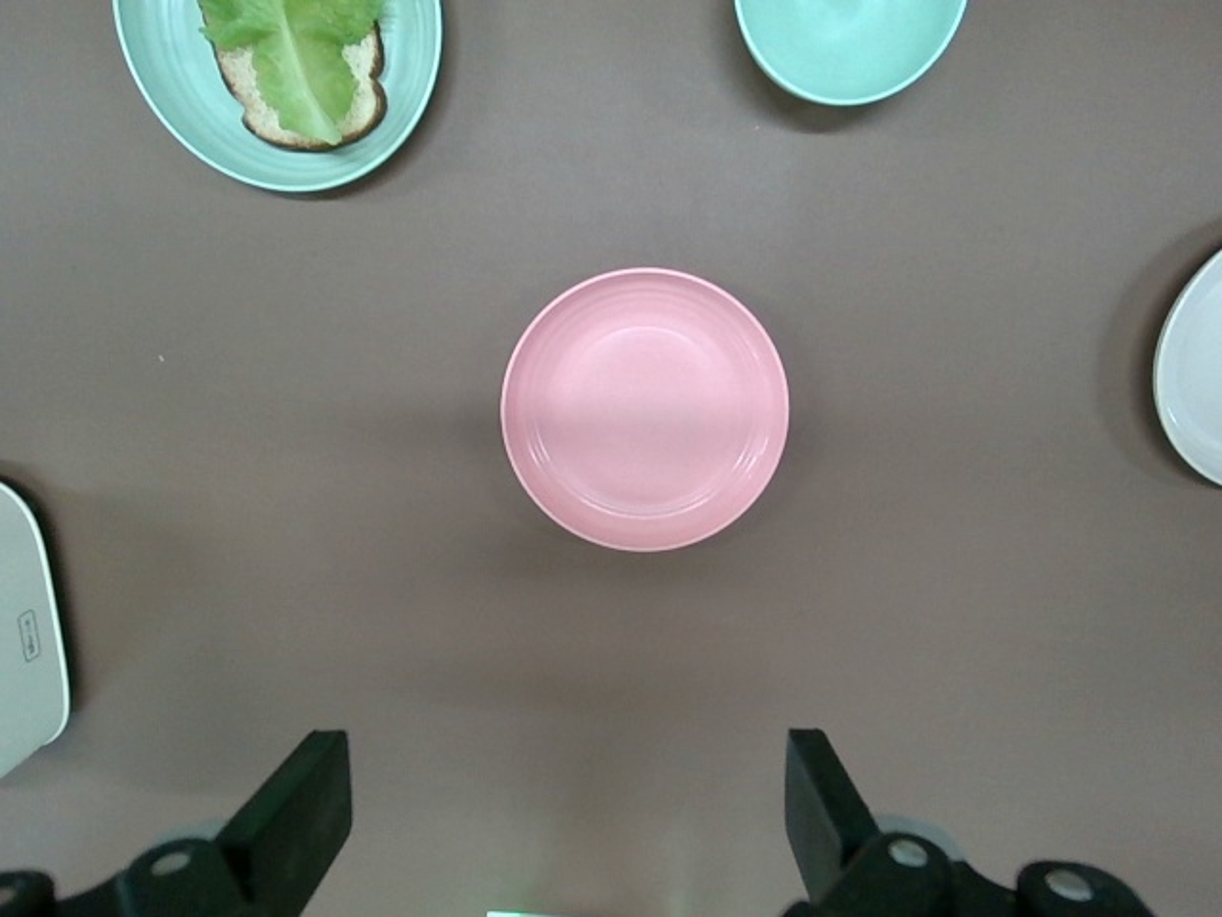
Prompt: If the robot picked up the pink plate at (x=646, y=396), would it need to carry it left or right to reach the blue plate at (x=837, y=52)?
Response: right

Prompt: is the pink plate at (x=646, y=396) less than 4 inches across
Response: no

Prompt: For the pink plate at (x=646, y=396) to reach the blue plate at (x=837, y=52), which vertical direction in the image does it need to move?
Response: up

